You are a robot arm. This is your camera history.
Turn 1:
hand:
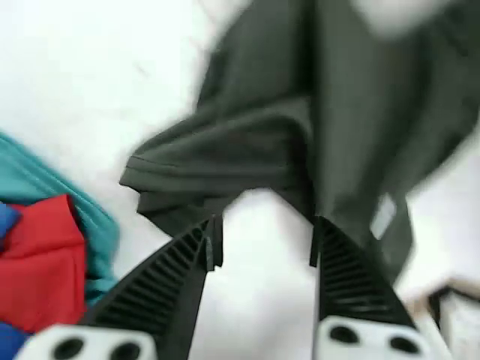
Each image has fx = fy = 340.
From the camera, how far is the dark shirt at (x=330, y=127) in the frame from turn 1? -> 7.8 in
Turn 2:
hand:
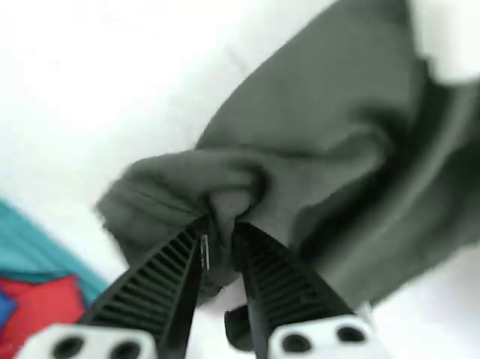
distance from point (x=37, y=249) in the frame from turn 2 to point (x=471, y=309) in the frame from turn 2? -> 9.9 in
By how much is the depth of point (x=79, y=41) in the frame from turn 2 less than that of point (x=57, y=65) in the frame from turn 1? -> 2.7 in
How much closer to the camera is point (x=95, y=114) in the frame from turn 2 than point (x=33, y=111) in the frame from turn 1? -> 2.6 in
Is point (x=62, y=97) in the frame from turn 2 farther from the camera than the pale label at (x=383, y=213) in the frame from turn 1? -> no
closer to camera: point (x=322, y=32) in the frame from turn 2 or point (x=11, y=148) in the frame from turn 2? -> point (x=322, y=32) in the frame from turn 2
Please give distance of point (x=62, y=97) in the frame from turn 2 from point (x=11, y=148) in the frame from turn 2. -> 1.6 in
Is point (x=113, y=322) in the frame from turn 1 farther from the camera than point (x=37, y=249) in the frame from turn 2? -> no
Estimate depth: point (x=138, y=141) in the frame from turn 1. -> 8.7 in
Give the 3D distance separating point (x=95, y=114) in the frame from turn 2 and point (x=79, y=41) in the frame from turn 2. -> 1.3 in
